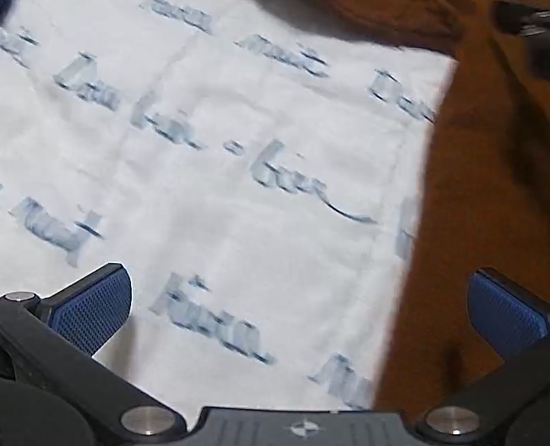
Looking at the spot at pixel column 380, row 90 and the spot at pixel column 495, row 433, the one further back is the spot at pixel column 380, row 90.
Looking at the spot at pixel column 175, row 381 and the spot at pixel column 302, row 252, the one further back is the spot at pixel column 302, row 252.
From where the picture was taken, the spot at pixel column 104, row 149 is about 201 mm away.
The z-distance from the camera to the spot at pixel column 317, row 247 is 192 mm.
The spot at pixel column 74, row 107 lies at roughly 210 mm from the camera.
